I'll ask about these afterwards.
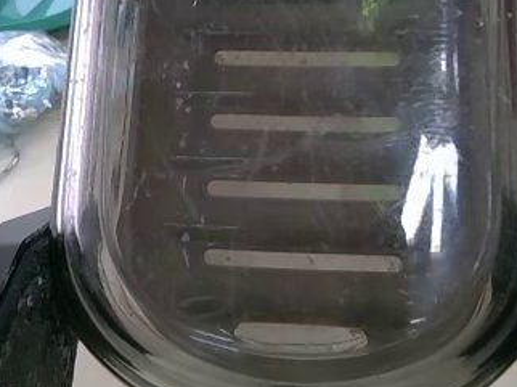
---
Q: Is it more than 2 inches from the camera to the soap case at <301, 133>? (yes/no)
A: Yes
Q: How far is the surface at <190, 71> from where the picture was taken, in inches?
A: 3.2 inches
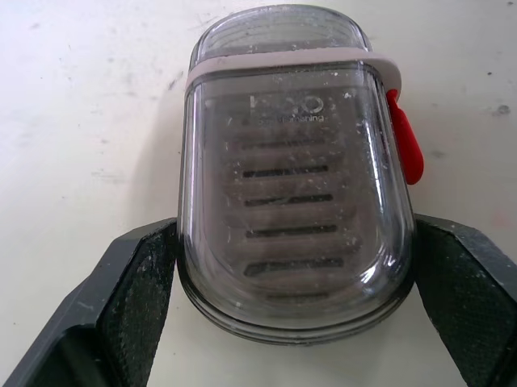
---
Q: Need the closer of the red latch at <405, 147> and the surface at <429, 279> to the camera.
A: The surface at <429, 279>
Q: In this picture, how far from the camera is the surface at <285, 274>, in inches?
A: 3.1 inches
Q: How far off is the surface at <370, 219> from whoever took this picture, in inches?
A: 3.2 inches
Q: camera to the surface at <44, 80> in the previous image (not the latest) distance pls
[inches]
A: 14.3 inches
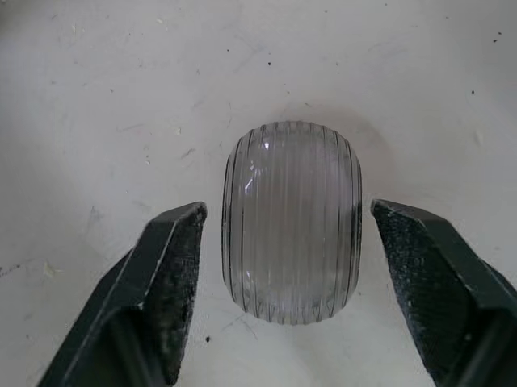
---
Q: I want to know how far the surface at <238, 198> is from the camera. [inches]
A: 3.7 inches
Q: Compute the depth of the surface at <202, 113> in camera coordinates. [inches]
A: 4.7 inches
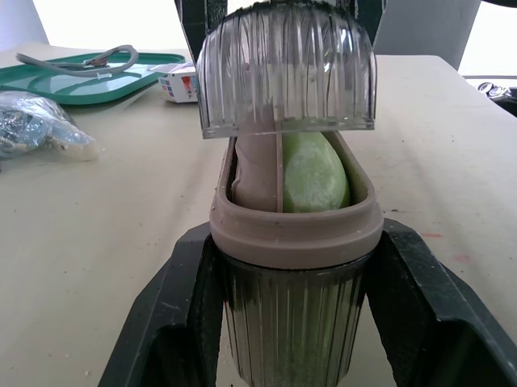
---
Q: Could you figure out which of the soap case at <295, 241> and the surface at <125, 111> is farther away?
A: The surface at <125, 111>
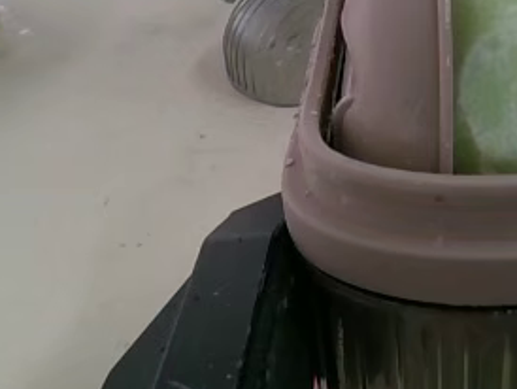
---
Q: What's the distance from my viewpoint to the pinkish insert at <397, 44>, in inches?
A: 2.8 inches
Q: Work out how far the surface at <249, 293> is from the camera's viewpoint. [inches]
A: 2.8 inches
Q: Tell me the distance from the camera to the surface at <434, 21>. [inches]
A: 2.7 inches
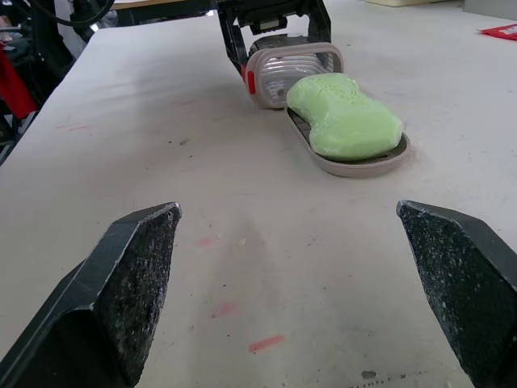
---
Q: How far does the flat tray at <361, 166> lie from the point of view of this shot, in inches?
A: 6.4 inches
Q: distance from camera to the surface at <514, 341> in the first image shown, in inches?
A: 3.1 inches
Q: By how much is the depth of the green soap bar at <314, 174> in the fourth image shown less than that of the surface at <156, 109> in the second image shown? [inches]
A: 2.9 inches
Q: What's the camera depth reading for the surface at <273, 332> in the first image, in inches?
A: 3.1 inches
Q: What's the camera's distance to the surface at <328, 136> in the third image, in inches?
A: 3.8 inches
